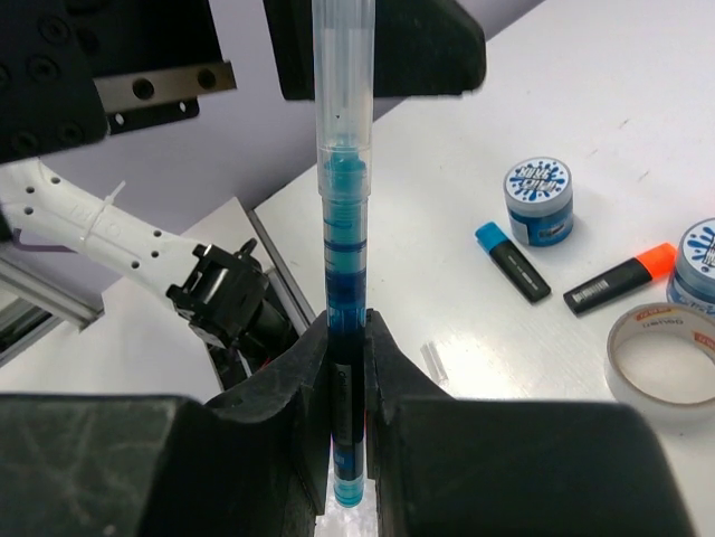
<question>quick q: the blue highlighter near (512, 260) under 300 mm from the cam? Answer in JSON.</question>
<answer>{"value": false}</answer>
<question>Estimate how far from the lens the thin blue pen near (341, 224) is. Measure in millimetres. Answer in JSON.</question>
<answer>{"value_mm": 93}</answer>
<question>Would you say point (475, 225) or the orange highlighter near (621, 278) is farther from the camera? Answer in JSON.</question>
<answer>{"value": "point (475, 225)"}</answer>
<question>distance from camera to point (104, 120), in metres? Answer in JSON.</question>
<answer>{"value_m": 0.115}</answer>
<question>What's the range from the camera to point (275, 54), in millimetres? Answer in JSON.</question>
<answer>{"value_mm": 137}</answer>
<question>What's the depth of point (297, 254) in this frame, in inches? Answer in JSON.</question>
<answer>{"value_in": 23.6}</answer>
